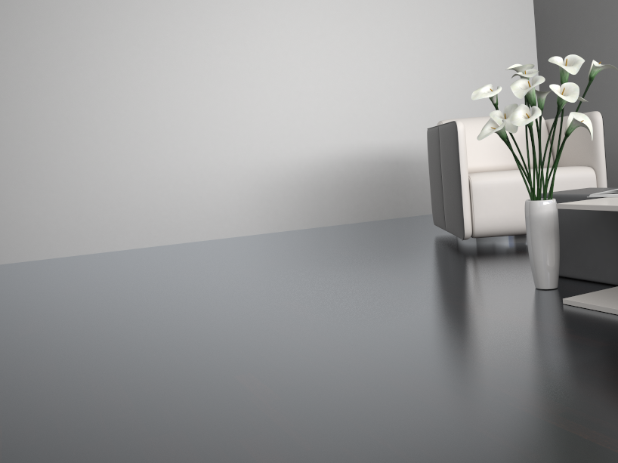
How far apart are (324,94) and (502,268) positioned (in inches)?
104

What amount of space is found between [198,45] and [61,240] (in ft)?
5.23

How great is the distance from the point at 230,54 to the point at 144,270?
1.92 m

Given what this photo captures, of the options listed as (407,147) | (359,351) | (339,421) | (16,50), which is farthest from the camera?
(407,147)

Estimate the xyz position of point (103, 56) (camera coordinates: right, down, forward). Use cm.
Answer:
(-136, -116, 435)

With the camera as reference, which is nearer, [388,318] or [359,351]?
[359,351]

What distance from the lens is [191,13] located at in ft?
15.0

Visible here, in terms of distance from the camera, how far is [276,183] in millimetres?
4907

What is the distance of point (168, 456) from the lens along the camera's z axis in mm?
1227

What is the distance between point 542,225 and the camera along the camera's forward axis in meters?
2.27

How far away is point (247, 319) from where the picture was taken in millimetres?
2229

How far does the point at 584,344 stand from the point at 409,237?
7.86ft

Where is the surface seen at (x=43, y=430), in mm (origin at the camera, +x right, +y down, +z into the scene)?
(-528, 393, 1398)

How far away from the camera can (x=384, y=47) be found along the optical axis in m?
5.20

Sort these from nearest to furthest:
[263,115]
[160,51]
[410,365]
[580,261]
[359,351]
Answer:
[410,365], [359,351], [580,261], [160,51], [263,115]

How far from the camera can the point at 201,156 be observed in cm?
467

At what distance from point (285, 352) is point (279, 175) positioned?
3.19 m

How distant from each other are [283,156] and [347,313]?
2.86 metres

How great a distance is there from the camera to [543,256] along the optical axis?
2288mm

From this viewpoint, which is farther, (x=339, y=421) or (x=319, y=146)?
(x=319, y=146)

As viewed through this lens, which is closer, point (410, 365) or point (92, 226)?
point (410, 365)

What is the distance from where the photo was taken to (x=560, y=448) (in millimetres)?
1127

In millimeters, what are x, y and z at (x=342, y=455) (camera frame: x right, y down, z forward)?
(58, 376, 1172)
